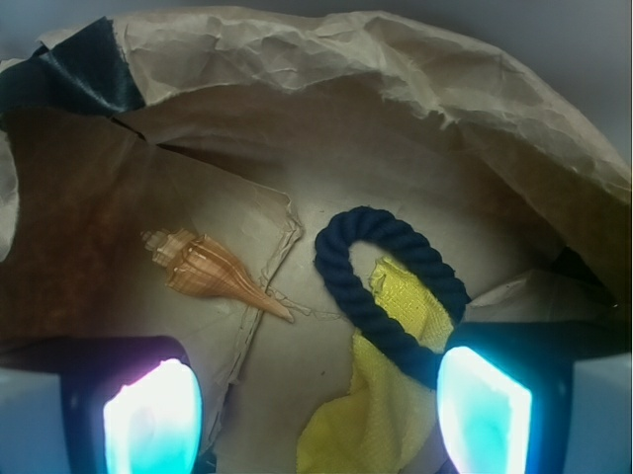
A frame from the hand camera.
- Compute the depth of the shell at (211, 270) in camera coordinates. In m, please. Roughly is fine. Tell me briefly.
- About 0.16 metres from the camera.
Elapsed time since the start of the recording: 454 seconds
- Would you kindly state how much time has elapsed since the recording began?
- The elapsed time is 454 seconds.
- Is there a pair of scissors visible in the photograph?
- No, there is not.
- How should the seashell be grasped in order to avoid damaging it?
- Gently, around its wider body.
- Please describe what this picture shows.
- The picture shows the inside of a crumpled brown paper bag holding a spiral seashell, a loop of dark blue rope and a yellow cloth, with two brightly glowing gripper fingers at the lower edge.
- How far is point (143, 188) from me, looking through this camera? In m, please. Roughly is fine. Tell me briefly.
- 0.19 metres from the camera.
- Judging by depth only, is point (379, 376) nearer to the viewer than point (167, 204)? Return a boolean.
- true
